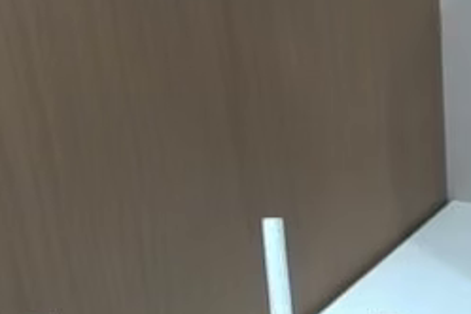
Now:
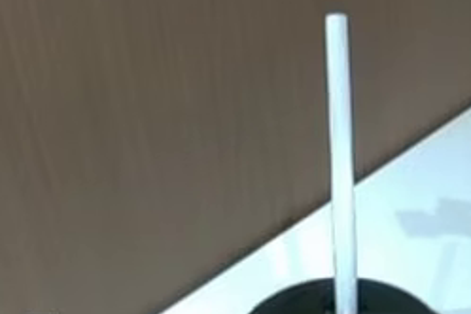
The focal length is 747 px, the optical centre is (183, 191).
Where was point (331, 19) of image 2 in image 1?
[268, 222]
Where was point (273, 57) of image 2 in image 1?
[200, 228]
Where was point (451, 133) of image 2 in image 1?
[372, 283]
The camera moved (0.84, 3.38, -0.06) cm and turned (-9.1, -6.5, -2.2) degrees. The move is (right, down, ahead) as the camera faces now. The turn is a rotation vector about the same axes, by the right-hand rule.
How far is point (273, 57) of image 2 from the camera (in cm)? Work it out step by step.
Match in image 1: (200, 228)
Lens distortion: small
Without the rotation = (200, 228) rotated by (9.1, 6.5, 2.2) degrees = (287, 111)
Disparity in y = 111 - 57 = 54 px
Pixels from centre = 111 - 191 = -80 px
Depth = (focal length × move down - pixels from centre × move ahead) / disparity = (747 × 3.38 - (-80) × (-0.06)) / 54 = (2524.86 - 4.8) / 54 = 2520.06 / 54 = 46.7 cm
